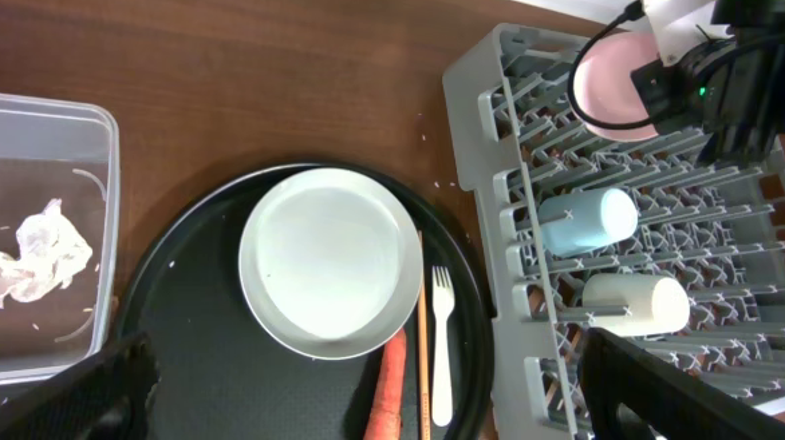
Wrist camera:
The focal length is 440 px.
**Question:** The white tissue near <24, 278> doesn't move. Which way, right or left, does the carrot near <381, 411> need to travel in the image to reach it?
**Answer:** Left.

**Question:** Is your hand currently to the left of the chopstick near <422, 304>? Reply YES or NO.
**Answer:** YES.

**Question:** To put the carrot near <381, 411> at the white tissue near <24, 278>, which way in the frame must it move? Answer with up or down.
**Answer:** Up.

